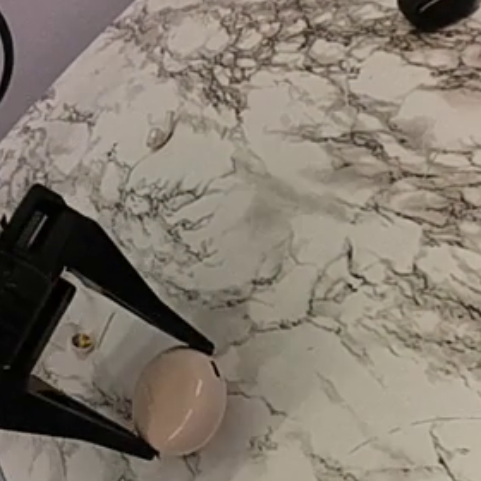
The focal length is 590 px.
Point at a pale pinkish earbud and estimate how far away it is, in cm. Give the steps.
Location: (181, 385)
Edges: (179, 347), (179, 454)
Apparent span = 454 - 347 = 107 px
True span ~ 4.7 cm
Distance = focal length * true span / apparent span = 590 * 4.7 / 107 = 25.9 cm
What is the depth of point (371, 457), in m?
0.246
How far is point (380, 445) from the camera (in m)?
0.247
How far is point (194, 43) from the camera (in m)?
0.513
